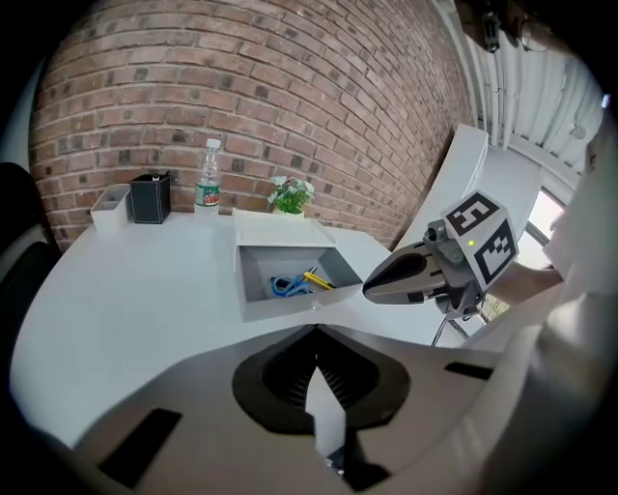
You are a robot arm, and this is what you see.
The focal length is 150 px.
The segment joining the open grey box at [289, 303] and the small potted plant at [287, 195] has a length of 0.298 m.
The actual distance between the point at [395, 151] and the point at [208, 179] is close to 0.835 m.
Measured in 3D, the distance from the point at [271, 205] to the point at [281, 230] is 0.229 m.
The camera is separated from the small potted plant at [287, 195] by 0.395 m.
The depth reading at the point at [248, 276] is 0.253 m.
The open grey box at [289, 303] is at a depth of 0.207 m.
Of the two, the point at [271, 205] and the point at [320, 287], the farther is the point at [271, 205].
